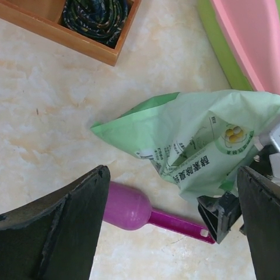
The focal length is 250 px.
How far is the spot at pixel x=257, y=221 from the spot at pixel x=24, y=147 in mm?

345 millimetres or so.

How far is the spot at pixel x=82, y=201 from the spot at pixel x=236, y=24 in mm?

343 millimetres or so.

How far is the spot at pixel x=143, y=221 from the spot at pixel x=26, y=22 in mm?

322 millimetres or so.

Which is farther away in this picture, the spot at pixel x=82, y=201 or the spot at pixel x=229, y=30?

Looks like the spot at pixel x=229, y=30.

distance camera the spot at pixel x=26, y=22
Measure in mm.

The depth is 365 millimetres.

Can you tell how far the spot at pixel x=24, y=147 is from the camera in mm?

Around 377 millimetres.

